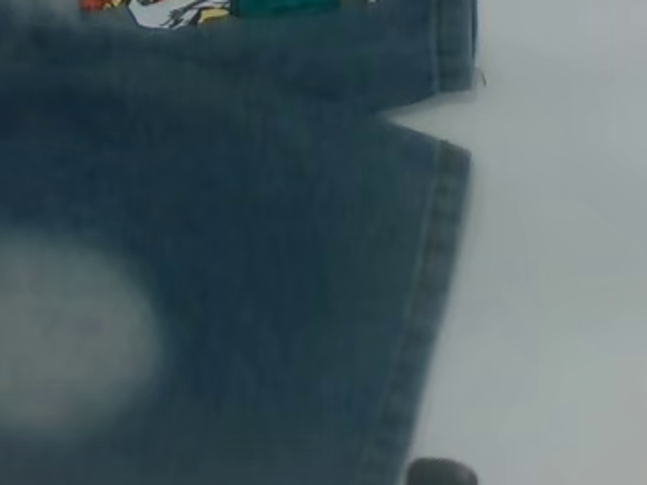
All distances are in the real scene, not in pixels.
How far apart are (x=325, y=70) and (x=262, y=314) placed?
12.5cm

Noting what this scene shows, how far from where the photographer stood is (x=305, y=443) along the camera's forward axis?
47.8 centimetres

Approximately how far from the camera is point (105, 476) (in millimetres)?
490

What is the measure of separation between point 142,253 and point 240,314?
0.06m

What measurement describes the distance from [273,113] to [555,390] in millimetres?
183

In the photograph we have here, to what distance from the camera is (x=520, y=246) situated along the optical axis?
49.8 cm

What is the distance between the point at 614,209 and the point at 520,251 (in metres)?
0.05

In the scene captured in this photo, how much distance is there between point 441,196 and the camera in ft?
1.66

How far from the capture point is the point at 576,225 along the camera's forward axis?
1.634 ft

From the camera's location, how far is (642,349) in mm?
471

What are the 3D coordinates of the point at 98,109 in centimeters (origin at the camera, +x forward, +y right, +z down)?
(54.9, -11.0, -6.5)

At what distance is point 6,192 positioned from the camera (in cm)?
54.7

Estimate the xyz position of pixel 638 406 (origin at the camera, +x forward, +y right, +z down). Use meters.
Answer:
(0.462, 0.129, 0.067)

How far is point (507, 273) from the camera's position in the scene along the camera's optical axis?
1.621 feet

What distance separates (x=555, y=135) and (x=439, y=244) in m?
0.08

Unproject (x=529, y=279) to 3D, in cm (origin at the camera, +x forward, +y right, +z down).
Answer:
(49.1, 9.1, 1.6)

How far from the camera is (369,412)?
0.48 meters

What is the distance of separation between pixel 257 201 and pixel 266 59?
7.7 cm
